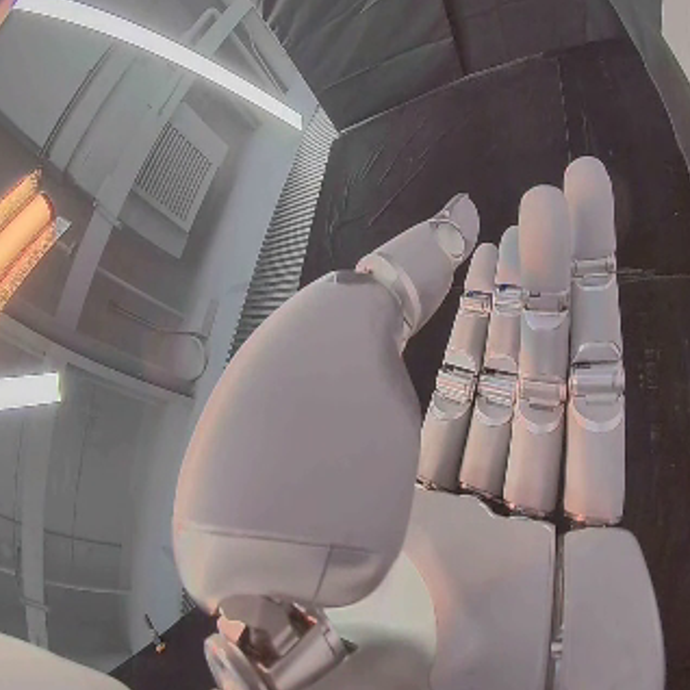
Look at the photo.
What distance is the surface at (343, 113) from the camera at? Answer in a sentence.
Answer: The depth is 1.42 m.
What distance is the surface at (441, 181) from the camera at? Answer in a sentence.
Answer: The depth is 0.93 m.
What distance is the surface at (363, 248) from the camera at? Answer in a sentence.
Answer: The depth is 1.10 m.
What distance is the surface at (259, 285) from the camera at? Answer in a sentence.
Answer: The depth is 1.57 m.
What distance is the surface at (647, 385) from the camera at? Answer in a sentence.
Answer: The depth is 0.44 m.
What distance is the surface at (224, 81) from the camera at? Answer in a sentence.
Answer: The depth is 1.35 m.
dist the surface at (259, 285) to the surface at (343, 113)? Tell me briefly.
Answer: About 0.88 m.
